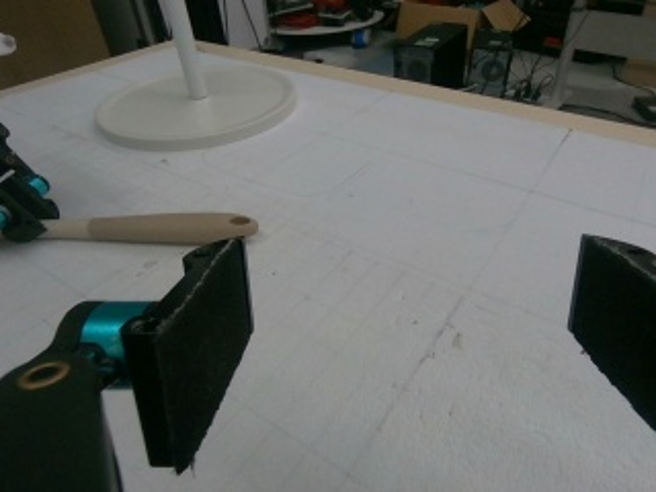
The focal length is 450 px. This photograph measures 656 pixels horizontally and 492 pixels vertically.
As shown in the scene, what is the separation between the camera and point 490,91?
169.8 centimetres

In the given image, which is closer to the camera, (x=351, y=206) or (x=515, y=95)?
(x=351, y=206)

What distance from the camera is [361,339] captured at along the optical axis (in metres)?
0.236

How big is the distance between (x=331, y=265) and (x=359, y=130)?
0.197m

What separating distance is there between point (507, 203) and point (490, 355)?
5.60 inches

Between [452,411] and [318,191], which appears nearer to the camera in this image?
[452,411]

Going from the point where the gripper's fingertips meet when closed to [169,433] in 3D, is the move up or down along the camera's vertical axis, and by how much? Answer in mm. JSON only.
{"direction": "down", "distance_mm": 22}

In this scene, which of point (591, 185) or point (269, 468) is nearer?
point (269, 468)

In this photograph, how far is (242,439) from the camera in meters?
0.199

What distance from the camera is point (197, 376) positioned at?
7.8 cm

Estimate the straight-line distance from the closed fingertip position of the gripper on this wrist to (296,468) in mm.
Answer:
119

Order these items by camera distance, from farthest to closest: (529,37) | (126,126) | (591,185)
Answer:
(529,37), (126,126), (591,185)

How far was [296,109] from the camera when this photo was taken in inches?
19.06

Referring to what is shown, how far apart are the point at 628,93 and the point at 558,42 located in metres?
0.586

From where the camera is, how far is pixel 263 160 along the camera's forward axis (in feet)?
1.306

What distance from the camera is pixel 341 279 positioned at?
272mm

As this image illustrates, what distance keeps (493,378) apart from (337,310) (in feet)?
0.297

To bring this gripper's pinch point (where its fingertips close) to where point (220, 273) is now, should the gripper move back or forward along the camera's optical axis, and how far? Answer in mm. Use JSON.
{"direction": "back", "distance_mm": 22}

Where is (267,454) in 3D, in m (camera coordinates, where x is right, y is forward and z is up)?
(-0.025, 0.193, -0.089)

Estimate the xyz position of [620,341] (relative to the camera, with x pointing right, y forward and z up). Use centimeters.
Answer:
(5.8, 8.3, -1.9)

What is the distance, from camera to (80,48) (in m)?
1.831

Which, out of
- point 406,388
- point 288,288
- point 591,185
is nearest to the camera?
point 406,388

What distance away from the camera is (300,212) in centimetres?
33.2

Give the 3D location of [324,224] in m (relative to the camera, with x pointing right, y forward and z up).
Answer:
(-0.001, 0.318, 0.015)

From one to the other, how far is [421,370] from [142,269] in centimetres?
18.7

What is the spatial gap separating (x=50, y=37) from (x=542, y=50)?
244.7 cm

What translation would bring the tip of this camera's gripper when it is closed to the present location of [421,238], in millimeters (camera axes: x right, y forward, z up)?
(45, 187, 11)
